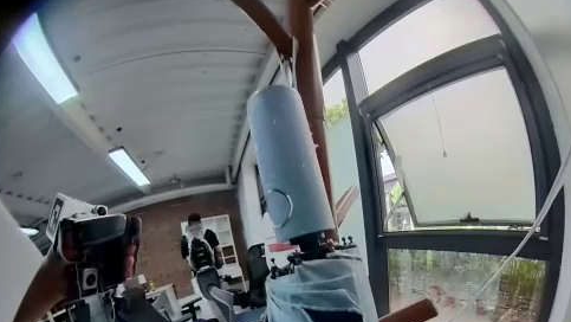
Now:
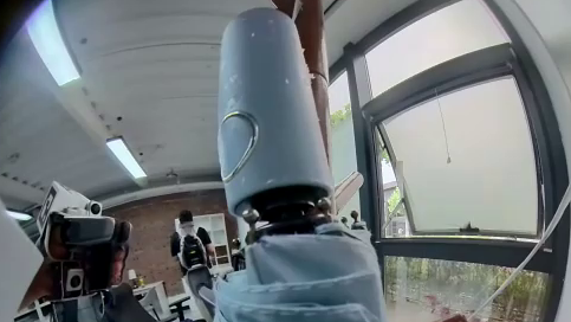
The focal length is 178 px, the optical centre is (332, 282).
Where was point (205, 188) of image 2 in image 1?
[208, 191]
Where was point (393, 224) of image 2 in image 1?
[397, 215]
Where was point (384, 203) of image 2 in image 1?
[386, 195]
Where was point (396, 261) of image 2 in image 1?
[401, 253]
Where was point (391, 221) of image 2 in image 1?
[395, 213]
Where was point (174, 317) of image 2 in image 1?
[187, 318]
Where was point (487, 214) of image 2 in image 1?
[487, 204]
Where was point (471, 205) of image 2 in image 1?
[470, 195]
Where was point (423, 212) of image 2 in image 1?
[424, 205]
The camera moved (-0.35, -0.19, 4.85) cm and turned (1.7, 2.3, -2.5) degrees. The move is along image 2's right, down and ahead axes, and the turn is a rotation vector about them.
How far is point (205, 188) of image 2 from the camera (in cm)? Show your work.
In image 1: (208, 191)
Lens distortion: too large to triangulate
Estimated depth ≈ 324.6 cm
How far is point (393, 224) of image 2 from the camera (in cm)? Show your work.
In image 1: (397, 215)
Lens distortion: small
Without the rotation = (397, 215) rotated by (-1.7, -2.3, 2.5) degrees = (391, 225)
Disparity in x = 391 - 393 = -2 px, too small to triangulate
Estimated depth ≈ 116.0 cm
